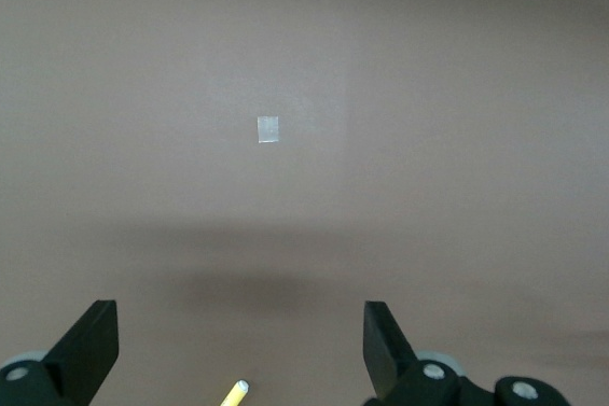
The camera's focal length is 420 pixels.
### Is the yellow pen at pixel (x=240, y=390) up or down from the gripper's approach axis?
down

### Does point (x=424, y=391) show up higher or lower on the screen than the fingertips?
lower

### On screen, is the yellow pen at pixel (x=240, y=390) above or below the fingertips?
below

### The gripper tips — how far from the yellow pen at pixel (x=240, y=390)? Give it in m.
0.374

